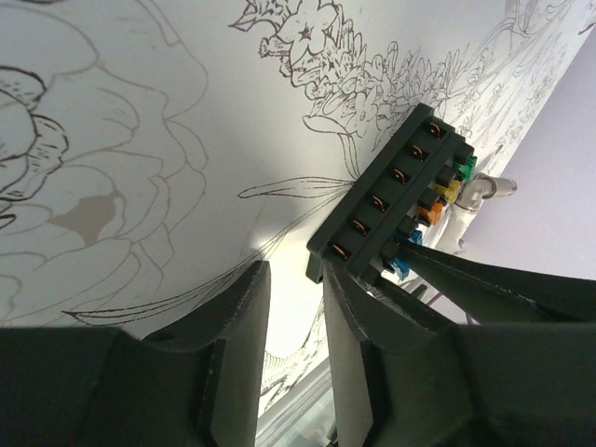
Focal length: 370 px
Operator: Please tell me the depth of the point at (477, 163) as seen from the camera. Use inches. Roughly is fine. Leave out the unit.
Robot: 16
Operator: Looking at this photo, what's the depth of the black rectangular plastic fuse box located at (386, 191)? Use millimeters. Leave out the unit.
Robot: 177
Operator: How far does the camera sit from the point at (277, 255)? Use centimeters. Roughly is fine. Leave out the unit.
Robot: 16
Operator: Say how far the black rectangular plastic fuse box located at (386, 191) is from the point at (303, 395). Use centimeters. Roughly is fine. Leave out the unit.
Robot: 26
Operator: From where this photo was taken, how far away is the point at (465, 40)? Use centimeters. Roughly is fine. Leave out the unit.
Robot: 18
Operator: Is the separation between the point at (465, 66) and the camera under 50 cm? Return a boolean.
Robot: true
